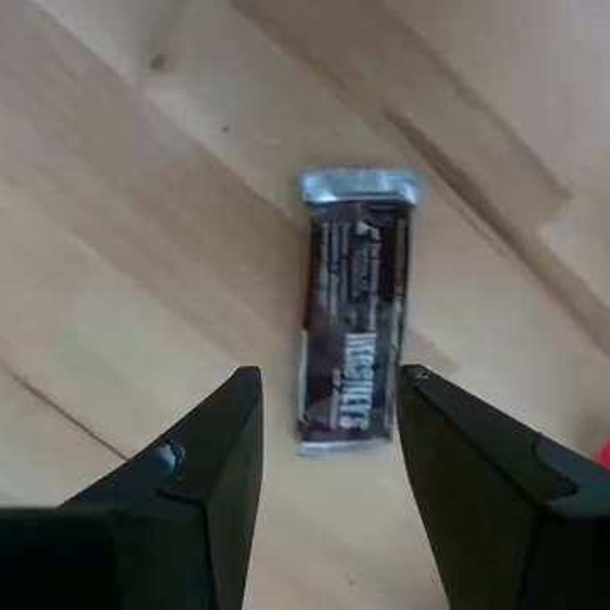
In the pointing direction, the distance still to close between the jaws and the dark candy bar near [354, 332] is 46 millimetres.
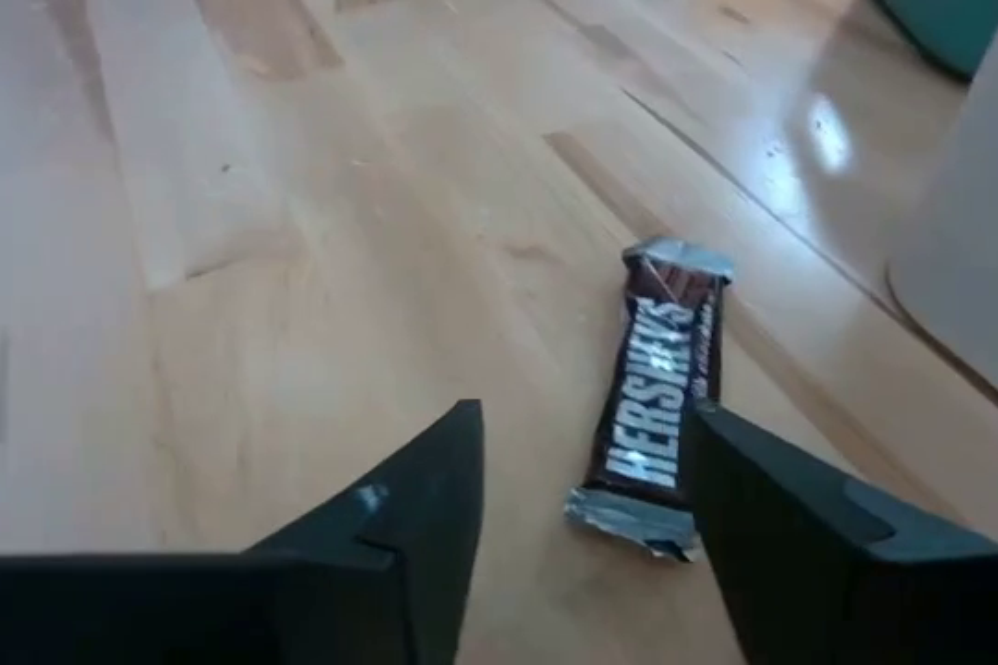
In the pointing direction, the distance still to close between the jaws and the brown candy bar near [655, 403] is 24 millimetres.
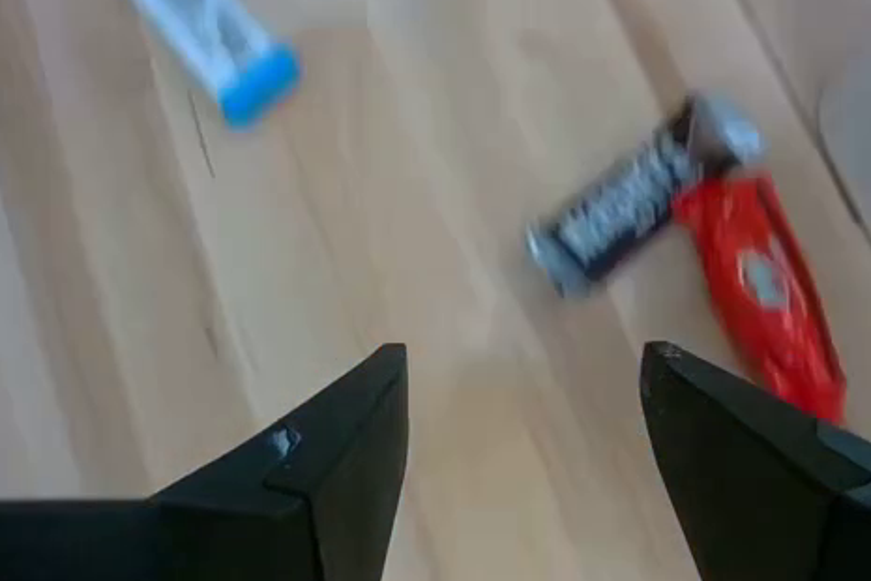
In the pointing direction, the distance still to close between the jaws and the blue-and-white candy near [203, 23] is 166 millimetres.
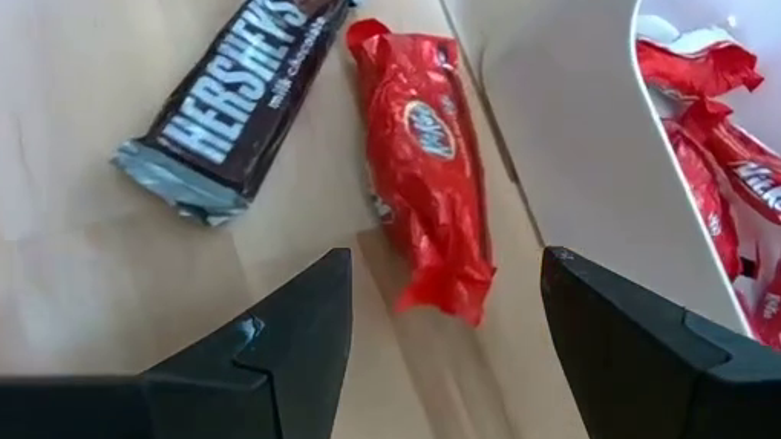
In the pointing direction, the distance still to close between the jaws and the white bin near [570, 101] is 37 millimetres.
